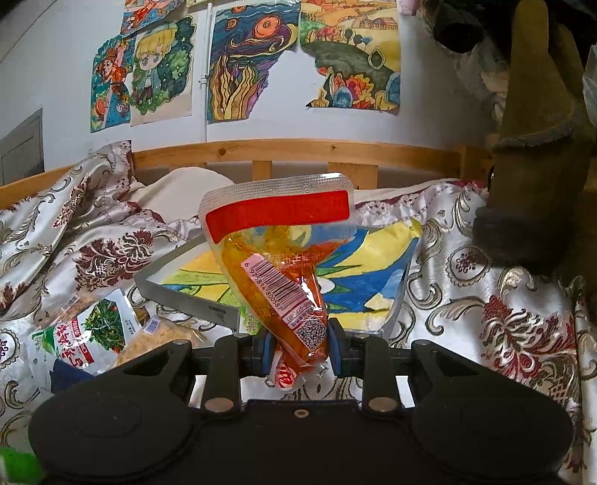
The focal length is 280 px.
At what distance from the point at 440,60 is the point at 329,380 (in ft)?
2.456

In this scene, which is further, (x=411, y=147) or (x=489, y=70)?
(x=411, y=147)

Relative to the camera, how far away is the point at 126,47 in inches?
24.26

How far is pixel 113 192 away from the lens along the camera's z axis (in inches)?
22.17

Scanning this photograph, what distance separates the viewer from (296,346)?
0.115 m

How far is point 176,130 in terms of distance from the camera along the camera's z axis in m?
0.716

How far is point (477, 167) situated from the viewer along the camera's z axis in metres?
0.527

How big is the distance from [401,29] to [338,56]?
7.62 inches

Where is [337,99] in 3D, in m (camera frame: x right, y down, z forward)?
(0.089, -0.397, 0.619)

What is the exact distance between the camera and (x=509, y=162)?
0.737ft

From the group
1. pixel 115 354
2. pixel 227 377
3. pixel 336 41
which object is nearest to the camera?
pixel 227 377

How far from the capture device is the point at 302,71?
0.603 meters

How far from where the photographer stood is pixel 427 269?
0.332 meters

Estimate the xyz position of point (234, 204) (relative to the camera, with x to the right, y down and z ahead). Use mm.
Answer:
(-27, -21, 106)

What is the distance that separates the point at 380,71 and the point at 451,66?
19.3 cm

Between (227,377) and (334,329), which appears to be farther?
(334,329)

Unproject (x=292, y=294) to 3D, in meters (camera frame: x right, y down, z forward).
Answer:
(-0.004, 0.015, 0.115)

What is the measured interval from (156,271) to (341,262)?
0.931ft

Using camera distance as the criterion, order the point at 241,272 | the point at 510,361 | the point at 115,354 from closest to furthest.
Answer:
the point at 241,272
the point at 510,361
the point at 115,354

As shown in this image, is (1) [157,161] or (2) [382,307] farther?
(1) [157,161]

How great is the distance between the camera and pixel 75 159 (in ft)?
2.691

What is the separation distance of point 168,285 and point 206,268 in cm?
7.2

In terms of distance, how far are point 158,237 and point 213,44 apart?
0.579m
